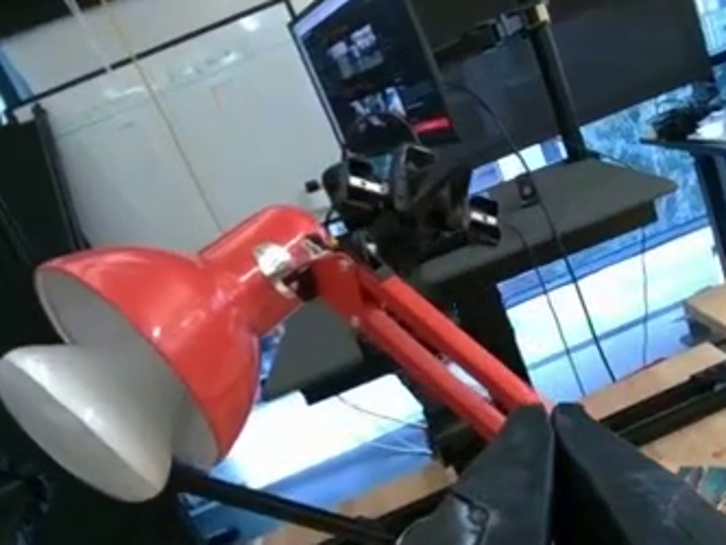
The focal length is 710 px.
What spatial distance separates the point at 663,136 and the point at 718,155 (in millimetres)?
385

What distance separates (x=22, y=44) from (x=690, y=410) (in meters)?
3.22

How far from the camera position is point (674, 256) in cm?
327.6

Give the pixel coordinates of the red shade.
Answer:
(188, 310)

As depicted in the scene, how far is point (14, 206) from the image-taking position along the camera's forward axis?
9.195 feet

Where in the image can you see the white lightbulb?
(97, 408)

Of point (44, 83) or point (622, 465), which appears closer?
point (622, 465)

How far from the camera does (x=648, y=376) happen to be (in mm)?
1003

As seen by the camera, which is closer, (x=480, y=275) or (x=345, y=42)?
(x=480, y=275)

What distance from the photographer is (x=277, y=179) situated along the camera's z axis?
297.7 centimetres

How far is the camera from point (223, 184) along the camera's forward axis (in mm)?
2985

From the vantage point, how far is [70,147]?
9.788 ft

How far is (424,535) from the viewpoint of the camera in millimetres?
64

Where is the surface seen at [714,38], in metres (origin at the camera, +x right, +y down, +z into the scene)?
(1.794, -1.211, 3.441)

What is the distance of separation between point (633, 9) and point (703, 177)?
1317 mm

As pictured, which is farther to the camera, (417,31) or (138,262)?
(417,31)

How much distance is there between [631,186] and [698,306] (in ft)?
0.81

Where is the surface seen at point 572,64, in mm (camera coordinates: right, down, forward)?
(993, -988, 3290)

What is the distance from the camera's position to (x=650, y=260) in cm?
335.2
